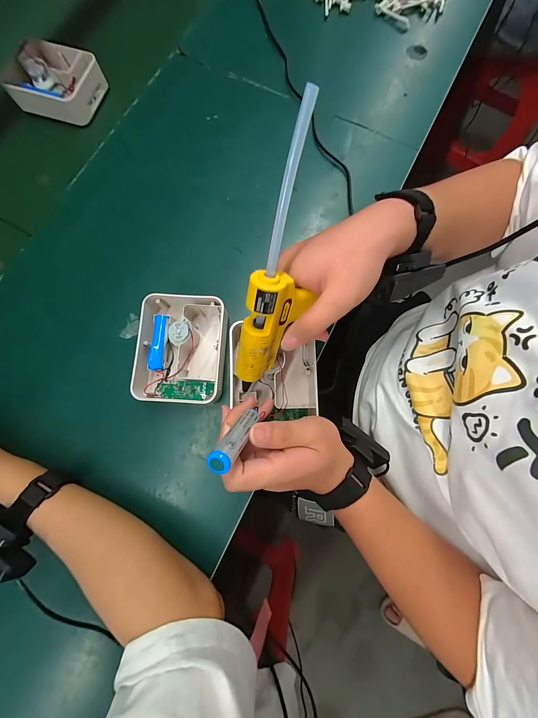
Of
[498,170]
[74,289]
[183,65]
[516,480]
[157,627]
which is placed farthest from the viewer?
[183,65]

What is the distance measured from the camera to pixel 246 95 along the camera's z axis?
441 mm

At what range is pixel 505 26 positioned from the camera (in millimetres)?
725

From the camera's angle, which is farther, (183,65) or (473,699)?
(183,65)

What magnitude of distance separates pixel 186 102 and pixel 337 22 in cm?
30.0

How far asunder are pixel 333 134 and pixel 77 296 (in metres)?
0.465

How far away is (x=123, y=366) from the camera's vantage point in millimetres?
394

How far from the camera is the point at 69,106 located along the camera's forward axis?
42.0 cm

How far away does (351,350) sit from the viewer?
477 mm

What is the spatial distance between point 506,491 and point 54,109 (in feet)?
2.440

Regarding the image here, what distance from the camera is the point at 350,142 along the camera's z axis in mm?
430

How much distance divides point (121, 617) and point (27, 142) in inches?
26.49

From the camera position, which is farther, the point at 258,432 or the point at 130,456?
the point at 130,456

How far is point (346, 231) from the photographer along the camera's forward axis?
247mm

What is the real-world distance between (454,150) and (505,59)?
28.0 centimetres

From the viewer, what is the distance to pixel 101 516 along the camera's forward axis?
0.961ft

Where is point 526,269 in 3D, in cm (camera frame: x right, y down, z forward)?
(22.8, -7.9, 24.2)

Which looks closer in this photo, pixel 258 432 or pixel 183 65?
pixel 258 432

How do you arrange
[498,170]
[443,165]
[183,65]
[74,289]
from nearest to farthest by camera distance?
[498,170]
[74,289]
[183,65]
[443,165]

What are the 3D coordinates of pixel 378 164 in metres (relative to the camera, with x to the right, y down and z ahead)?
(0.185, -0.326, 0.458)

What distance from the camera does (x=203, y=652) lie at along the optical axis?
0.773 ft

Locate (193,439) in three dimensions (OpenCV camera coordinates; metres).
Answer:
(-0.093, 0.098, 0.344)

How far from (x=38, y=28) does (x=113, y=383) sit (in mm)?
840
